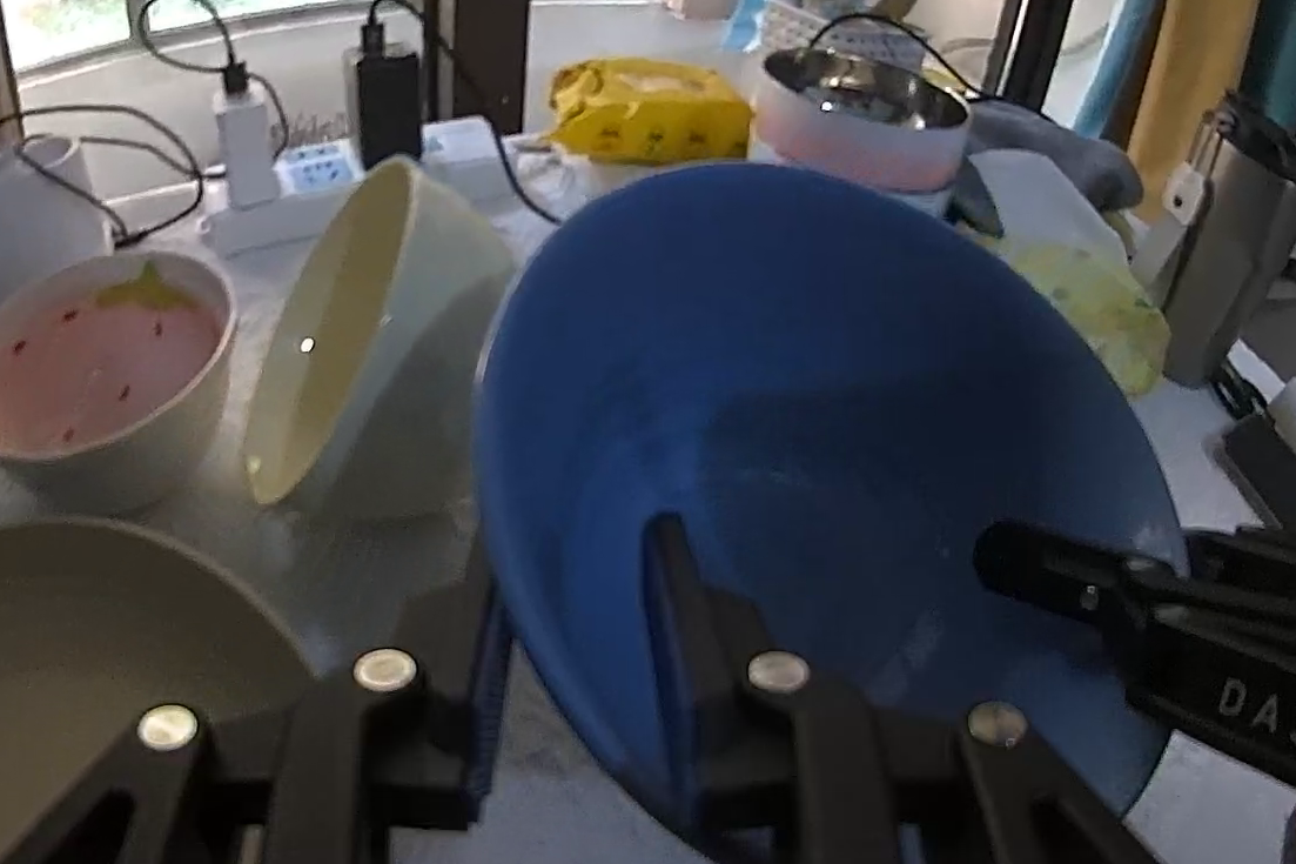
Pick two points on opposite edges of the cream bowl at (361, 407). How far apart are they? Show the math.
Real span ≈ 10.1 cm
Edge pixels: (344, 518), (418, 167)
Apparent span = √((418 - 344)² + (518 - 167)²) = 359 px
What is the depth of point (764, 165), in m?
0.171
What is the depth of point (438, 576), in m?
0.227
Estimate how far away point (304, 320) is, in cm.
25.5
